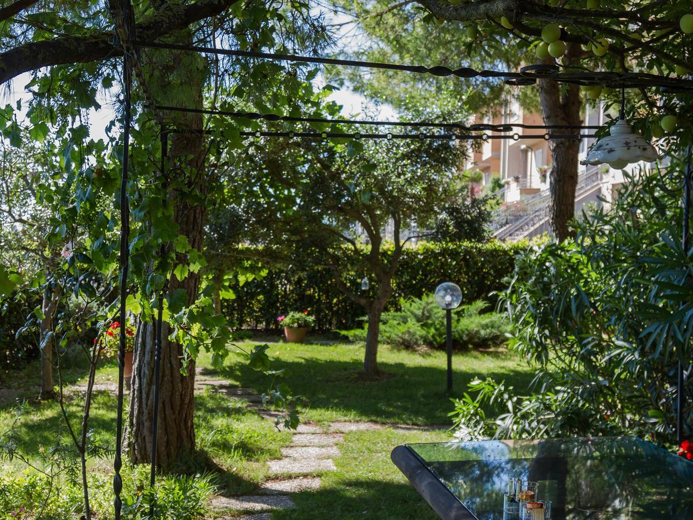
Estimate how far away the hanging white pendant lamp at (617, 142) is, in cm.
275.4
